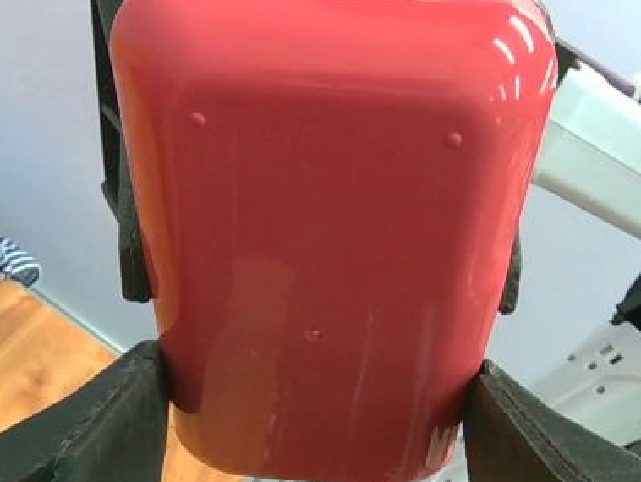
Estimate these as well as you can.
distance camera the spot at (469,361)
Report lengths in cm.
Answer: ~11.9 cm
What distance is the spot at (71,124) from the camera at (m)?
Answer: ~0.660 m
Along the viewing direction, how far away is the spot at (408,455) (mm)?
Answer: ~131 mm
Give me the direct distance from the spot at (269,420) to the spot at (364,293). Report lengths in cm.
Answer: ~3.6 cm
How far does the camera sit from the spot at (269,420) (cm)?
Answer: ~12.7 cm
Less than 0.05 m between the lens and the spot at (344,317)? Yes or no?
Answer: no
